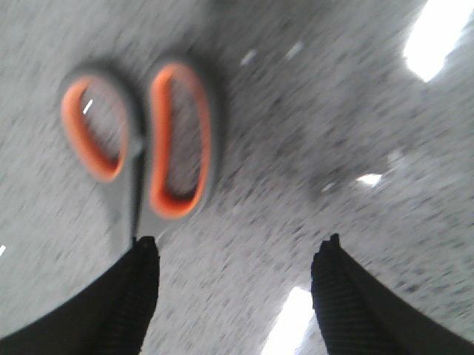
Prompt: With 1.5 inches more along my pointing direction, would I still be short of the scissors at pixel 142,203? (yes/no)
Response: yes

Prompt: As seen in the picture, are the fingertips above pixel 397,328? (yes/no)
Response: yes

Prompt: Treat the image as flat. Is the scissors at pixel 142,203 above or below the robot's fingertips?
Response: above

